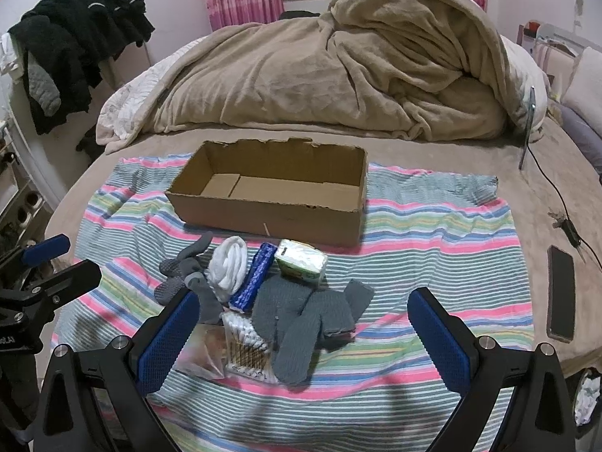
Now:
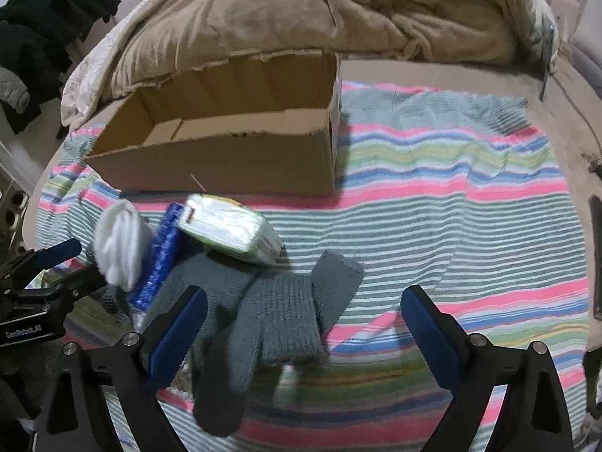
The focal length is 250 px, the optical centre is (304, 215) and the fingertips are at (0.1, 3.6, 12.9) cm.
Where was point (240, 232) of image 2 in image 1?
[315, 263]
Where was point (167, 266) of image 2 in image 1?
[260, 280]
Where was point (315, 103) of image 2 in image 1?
[346, 181]
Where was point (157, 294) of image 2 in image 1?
[255, 297]
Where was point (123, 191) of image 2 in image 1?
[188, 223]
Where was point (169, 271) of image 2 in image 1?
[260, 284]
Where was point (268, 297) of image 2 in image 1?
[323, 302]
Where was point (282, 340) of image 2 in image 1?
[334, 323]
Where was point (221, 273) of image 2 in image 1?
[294, 287]
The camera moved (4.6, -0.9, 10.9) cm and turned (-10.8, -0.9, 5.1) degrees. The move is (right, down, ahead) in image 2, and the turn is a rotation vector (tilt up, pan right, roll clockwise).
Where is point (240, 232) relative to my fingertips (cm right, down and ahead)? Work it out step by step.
Same point in image 1: (315, 263)
Lens distortion: small
Without the rotation = (315, 263) rotated by (10.8, 0.9, -5.1) degrees = (321, 214)
Shift in x = 321 - 240 = 81 px
Pixels from centre = 321 - 304 = 17 px
Depth = (focal length * move right - pixels from centre * move ahead) / shift = (250 * 4.6 - 17 * 10.9) / 81 = (1150 - 185.3) / 81 = 964.7 / 81 = 11.9 cm
Right of the camera = (x - centre x) * depth / focal length = (240 - 304) * 11.9 / 250 = -3.0 cm
Down from the camera = (y - centre y) * depth / focal length = (232 - 215) * 11.9 / 250 = 0.8 cm
From the fingertips = (right, down, depth) - fingertips = (-3.0, 0.8, 11.9) - (0.1, 3.6, 12.9) = (-3.1, -2.8, -1.0) cm
Between the fingers? no
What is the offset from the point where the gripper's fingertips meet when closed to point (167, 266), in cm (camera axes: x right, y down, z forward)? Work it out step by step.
Same point in image 1: (260, 280)
Lens distortion: too large to triangulate
Depth by eye ~ 13.1 cm
Right of the camera ~ -8.1 cm
Down from the camera ~ 3.0 cm
From the fingertips = (right, down, depth) - fingertips = (-8.1, 3.0, 13.1) - (0.1, 3.6, 12.9) = (-8.2, -0.6, 0.2) cm
Between the fingers? no
